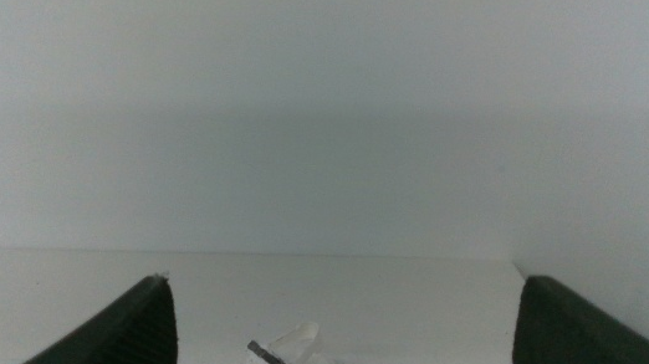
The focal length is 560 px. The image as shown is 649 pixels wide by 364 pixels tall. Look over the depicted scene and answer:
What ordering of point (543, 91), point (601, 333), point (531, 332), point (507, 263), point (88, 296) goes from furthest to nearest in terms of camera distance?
point (507, 263) > point (543, 91) > point (88, 296) > point (531, 332) > point (601, 333)

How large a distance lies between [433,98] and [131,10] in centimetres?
33.4

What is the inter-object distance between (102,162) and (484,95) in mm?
432

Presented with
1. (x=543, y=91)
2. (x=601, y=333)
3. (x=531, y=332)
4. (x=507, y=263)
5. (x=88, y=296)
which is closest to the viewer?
(x=601, y=333)

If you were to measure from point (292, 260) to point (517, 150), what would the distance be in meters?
0.283

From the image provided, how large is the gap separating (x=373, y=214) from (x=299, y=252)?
100 mm

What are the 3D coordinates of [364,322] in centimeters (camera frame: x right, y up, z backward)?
(3.8, -13.2, -53.2)

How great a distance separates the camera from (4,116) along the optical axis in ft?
2.016

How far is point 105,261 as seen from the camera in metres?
0.639

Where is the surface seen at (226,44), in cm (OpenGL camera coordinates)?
(-10.4, 14.7, -59.2)

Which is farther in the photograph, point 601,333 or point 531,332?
point 531,332

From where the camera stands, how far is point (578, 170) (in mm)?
643

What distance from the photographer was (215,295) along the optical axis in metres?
0.572

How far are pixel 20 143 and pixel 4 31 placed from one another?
122mm

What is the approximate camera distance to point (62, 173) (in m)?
0.636

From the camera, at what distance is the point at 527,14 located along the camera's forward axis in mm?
589

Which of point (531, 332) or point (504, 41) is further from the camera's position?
point (504, 41)

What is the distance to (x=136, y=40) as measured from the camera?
59.0 centimetres

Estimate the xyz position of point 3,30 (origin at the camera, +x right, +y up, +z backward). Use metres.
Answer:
(-0.340, 0.161, -0.585)

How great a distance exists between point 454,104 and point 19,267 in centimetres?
51.1

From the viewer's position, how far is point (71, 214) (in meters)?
0.651

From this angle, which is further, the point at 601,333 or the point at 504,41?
the point at 504,41

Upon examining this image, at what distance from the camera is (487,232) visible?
66.3 centimetres
